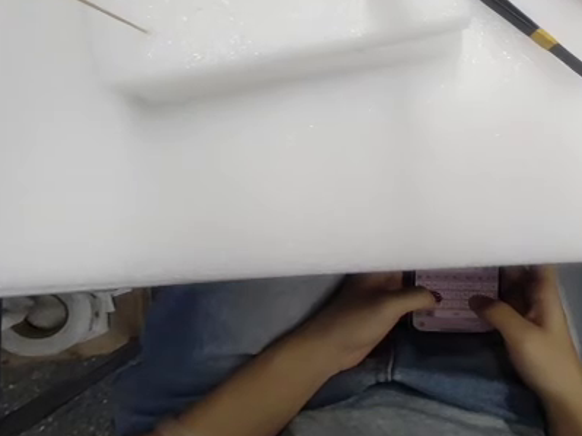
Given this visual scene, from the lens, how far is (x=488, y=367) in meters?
0.373

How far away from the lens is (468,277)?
1.202ft

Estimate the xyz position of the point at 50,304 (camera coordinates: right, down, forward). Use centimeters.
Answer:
(-33.2, 14.8, 83.4)

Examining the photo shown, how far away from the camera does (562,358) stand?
31.4 cm

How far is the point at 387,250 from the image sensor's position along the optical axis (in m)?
0.210

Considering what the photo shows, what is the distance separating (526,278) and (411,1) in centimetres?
29.3

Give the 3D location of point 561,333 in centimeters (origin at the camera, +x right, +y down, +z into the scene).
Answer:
(18.7, 10.7, 32.1)

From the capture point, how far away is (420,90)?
0.203 meters

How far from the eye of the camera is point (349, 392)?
35.8 centimetres

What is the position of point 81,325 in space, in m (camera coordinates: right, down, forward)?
(-0.285, 0.189, 0.829)

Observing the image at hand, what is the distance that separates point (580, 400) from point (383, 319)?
14.5cm

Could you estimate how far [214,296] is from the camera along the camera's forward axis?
0.345 meters

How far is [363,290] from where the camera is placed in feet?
1.137

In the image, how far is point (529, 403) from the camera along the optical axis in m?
0.354

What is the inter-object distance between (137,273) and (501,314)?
234 millimetres
